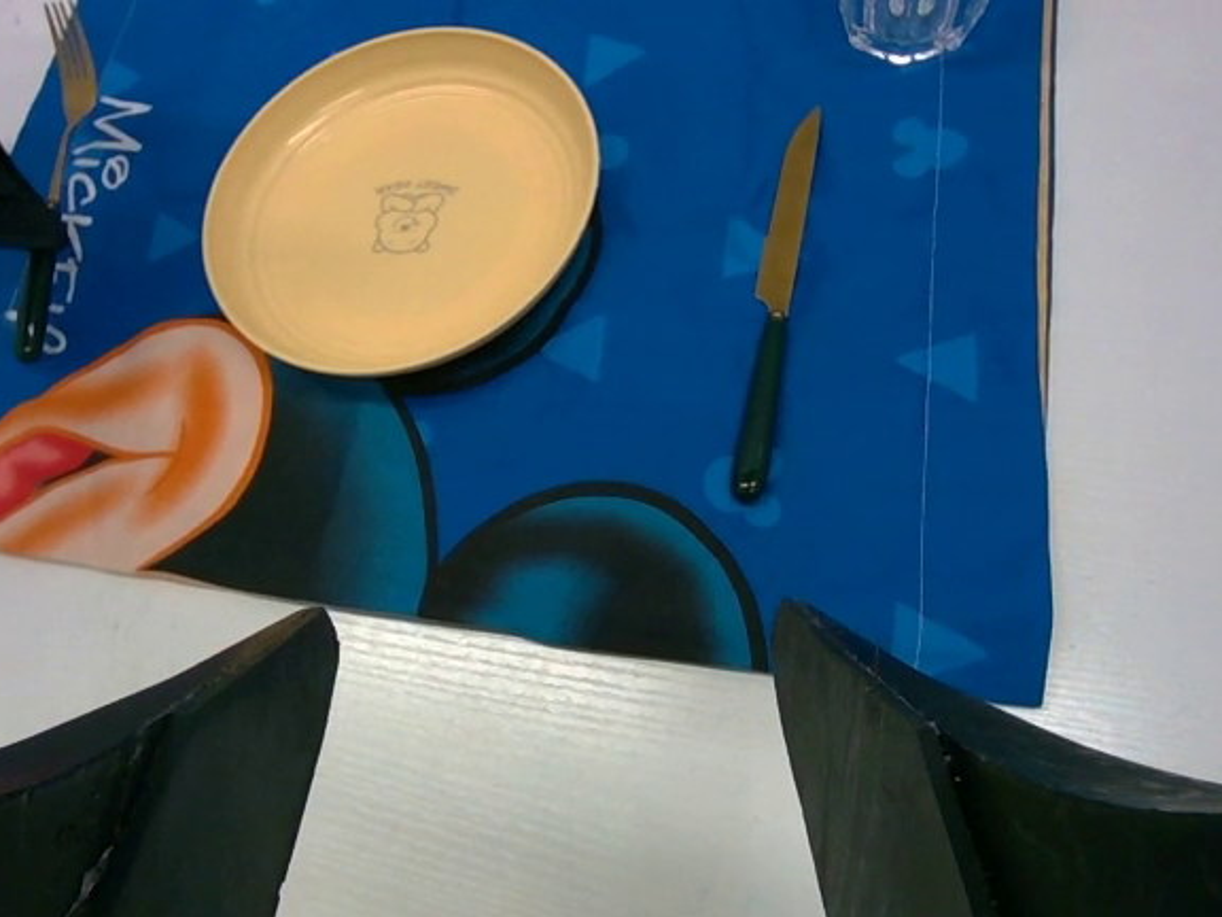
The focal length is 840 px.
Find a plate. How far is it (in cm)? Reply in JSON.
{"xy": [399, 202], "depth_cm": 42.1}
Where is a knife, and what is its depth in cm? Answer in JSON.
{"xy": [777, 270], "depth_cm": 36.5}
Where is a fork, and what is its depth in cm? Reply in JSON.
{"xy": [41, 285], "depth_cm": 43.8}
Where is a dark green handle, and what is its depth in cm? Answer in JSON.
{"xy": [758, 419], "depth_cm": 34.1}
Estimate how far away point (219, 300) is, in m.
0.39
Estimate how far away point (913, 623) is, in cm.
30.8
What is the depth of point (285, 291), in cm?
41.5
